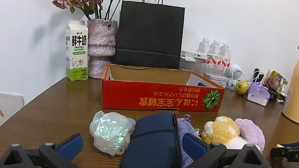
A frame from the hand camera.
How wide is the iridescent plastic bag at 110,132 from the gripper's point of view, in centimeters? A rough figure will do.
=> I'd put it at 6 cm.
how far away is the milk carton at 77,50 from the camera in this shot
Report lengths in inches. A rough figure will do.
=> 21 in.
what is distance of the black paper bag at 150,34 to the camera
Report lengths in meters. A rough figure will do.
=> Approximately 0.58 m.
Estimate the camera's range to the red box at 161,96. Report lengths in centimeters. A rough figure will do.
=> Roughly 37 cm from the viewpoint.
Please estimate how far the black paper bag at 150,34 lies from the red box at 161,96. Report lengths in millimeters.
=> Roughly 321 mm in a straight line.
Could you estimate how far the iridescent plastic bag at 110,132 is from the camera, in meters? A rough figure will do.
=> Looks like 0.21 m.
